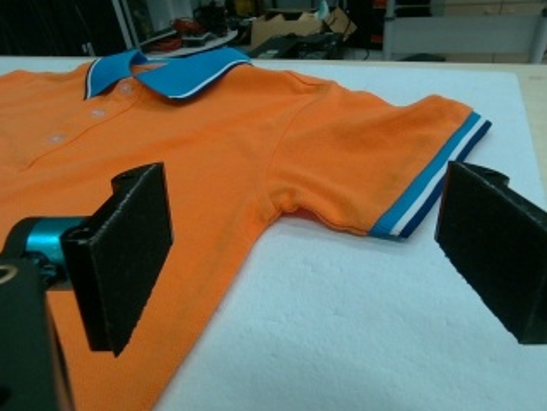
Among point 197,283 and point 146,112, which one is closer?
point 197,283

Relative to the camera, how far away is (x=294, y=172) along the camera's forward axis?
231 mm

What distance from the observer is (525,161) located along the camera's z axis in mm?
226

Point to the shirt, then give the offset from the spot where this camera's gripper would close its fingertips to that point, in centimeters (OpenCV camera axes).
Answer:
(82, 146), offset (-15.9, -5.5, 17.9)

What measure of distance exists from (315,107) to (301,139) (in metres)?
0.053

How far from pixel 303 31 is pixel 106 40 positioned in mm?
1046

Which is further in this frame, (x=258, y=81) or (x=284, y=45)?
(x=284, y=45)

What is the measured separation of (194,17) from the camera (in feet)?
7.376

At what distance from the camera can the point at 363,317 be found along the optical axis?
151 millimetres

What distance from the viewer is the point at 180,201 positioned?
224 millimetres

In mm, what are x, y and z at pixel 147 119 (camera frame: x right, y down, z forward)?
(-110, -75, 324)

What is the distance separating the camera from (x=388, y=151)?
0.785 feet

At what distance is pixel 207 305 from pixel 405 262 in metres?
0.092

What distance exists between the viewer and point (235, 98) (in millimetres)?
342

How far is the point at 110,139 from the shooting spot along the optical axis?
0.979ft

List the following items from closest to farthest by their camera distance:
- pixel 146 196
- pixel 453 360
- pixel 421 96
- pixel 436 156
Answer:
pixel 146 196 → pixel 453 360 → pixel 436 156 → pixel 421 96

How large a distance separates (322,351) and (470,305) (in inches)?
2.54

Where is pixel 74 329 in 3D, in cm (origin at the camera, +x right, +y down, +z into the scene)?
(-8.5, 5.3, 15.8)
